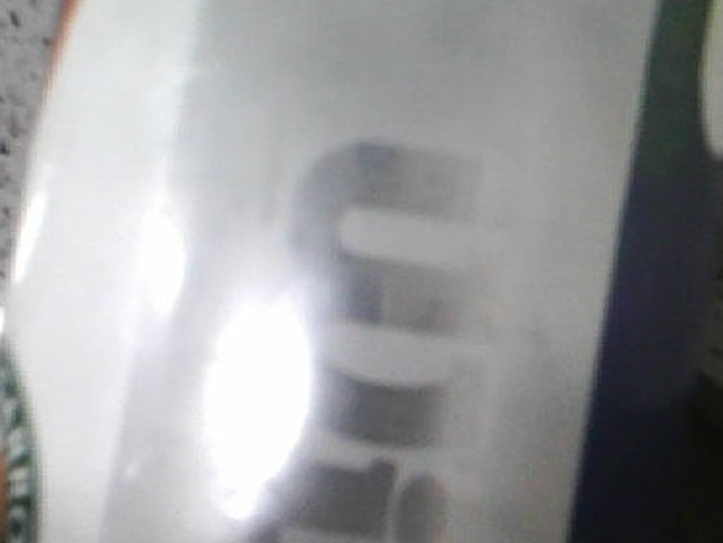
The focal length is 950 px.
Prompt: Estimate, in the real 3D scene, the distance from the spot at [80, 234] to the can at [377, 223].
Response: ~24 millimetres

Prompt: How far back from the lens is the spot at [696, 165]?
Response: ~79 millimetres

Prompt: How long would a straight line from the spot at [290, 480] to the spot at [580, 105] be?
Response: ~37 millimetres

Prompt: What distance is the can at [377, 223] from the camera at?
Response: ~74 millimetres

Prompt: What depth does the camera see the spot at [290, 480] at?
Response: ~75 millimetres

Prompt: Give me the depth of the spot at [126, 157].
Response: ~75 millimetres

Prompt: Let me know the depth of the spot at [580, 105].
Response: ~75 millimetres

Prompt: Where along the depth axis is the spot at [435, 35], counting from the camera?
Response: ~74 millimetres

